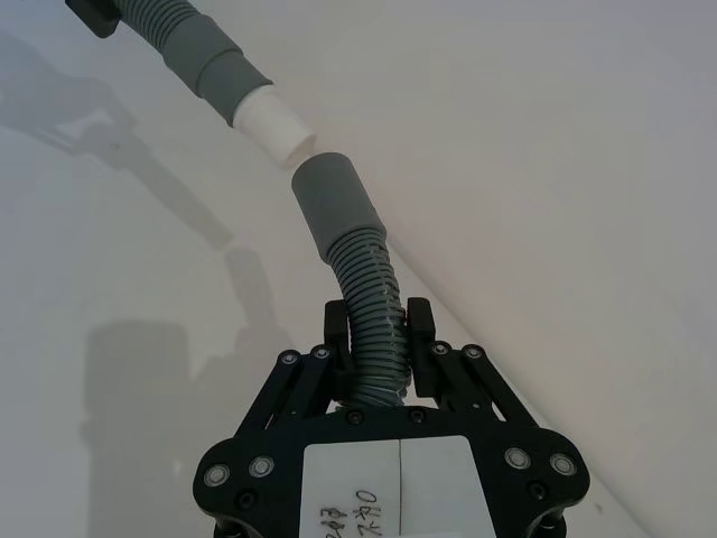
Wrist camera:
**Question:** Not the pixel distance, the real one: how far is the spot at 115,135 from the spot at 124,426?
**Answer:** 22.0 cm

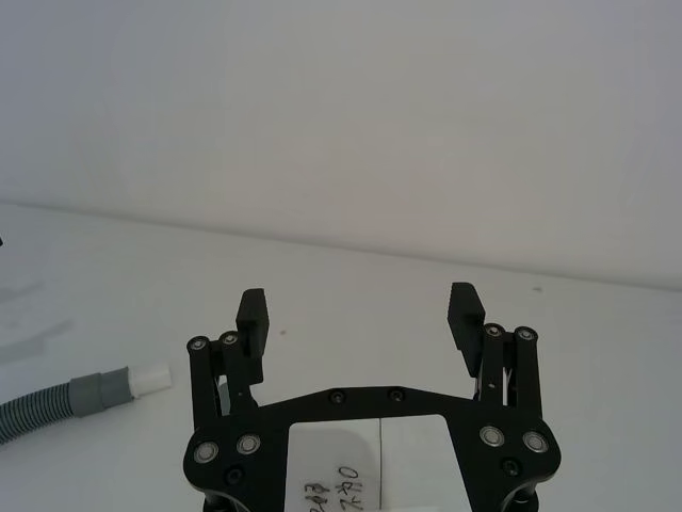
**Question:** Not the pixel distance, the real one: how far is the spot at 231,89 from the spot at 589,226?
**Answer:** 38.8 cm

